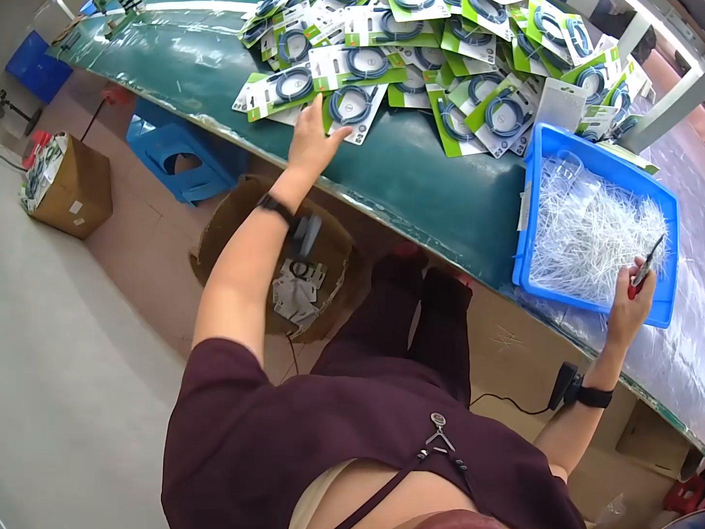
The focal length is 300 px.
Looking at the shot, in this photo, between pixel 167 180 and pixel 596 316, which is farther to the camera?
pixel 167 180

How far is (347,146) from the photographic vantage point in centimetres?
51.3

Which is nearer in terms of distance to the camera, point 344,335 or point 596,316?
point 596,316

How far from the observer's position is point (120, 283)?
120.9 centimetres

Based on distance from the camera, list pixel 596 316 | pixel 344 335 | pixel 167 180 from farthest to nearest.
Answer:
pixel 167 180 > pixel 344 335 > pixel 596 316

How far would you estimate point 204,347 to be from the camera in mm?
259

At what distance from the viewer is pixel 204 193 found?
1155mm

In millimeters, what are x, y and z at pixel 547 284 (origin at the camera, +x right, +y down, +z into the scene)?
(335, 39, 430)

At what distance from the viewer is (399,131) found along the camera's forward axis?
515 millimetres

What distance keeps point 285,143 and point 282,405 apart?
1.539 feet

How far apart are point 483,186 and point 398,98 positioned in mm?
235

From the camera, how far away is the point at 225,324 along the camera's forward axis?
0.991ft

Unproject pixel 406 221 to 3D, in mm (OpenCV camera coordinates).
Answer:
(88, -70, 480)

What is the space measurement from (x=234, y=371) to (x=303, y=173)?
0.949 ft

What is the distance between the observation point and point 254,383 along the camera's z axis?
0.23 metres

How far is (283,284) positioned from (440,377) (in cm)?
76.7

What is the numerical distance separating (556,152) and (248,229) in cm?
54.6

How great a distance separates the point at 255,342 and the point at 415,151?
0.42m

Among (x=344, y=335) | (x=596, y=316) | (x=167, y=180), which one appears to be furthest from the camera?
(x=167, y=180)

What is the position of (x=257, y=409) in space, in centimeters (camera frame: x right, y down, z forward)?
(-7.1, 11.1, 19.7)

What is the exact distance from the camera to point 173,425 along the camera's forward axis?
18.3 centimetres

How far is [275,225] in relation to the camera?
39.4 centimetres

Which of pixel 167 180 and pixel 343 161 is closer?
pixel 343 161
